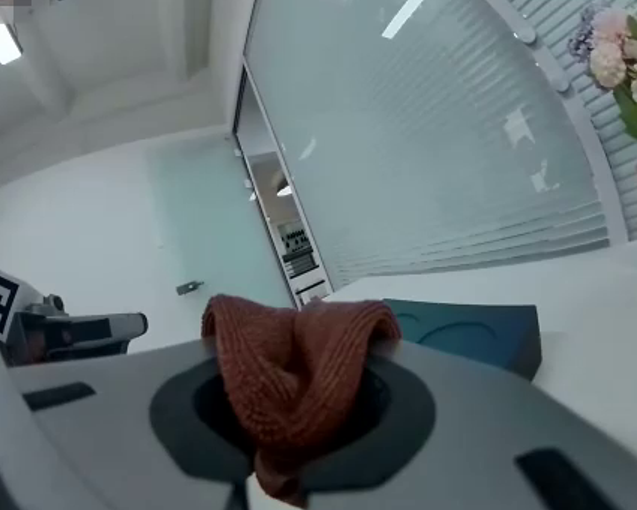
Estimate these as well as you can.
**Question:** Is the box at (x=475, y=333) or the surface at (x=483, y=114) the nearer one?
**Answer:** The box at (x=475, y=333).

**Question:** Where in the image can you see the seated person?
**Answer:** Not visible.

